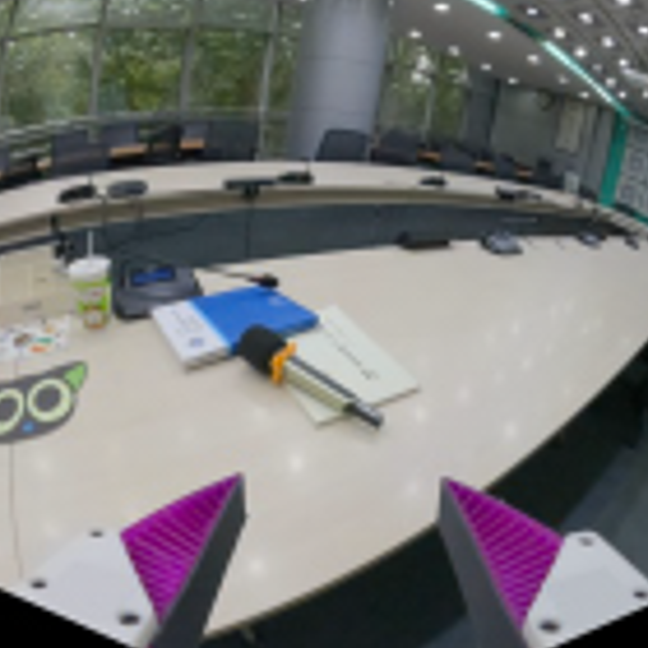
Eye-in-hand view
* **less depth (the surface at 488,182 vs the long cream table at 520,349):** long cream table at 520,349
* **line length the long cream table at 520,349 to the surface at 349,182 (meters):** 1.76
* **estimated depth of the surface at 81,99 (meters):** 3.83
